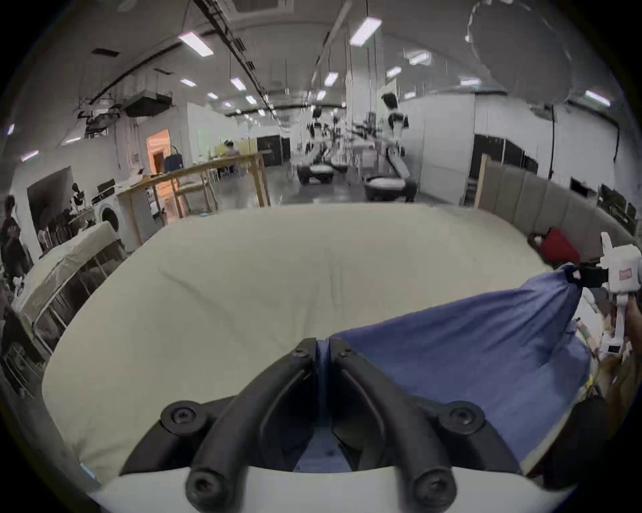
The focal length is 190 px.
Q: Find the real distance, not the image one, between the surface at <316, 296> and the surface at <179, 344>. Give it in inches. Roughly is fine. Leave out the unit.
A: 12
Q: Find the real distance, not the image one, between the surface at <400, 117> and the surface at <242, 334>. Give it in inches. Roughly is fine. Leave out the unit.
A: 101
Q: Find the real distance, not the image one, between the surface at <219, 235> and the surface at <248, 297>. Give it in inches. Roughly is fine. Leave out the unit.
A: 16
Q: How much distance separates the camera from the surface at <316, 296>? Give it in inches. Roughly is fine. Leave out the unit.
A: 16
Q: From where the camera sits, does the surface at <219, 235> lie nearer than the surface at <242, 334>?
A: no
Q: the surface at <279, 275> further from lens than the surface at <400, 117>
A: no
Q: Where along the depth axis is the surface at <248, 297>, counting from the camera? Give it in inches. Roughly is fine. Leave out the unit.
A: 16
